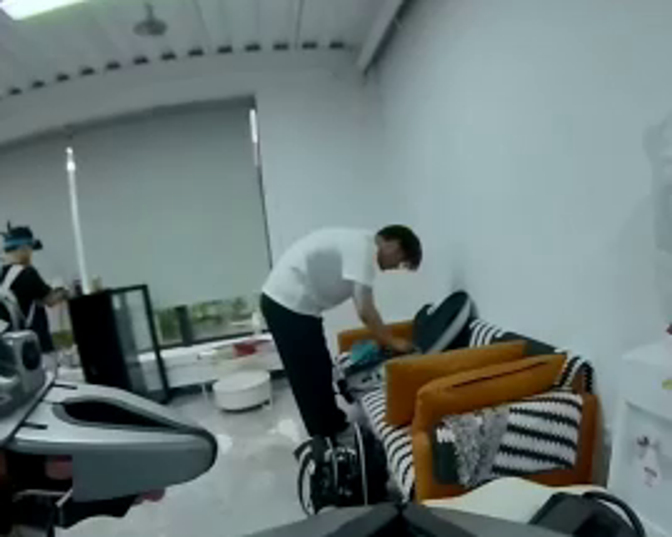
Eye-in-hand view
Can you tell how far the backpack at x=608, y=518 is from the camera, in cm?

about 47.7 cm

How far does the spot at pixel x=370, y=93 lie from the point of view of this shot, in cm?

about 325.4 cm

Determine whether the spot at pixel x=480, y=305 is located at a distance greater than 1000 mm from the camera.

yes

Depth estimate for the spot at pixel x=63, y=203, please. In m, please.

about 3.070 m

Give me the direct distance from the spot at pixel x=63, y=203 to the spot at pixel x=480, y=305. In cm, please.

about 346.6 cm

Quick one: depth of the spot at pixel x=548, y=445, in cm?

about 93.0 cm

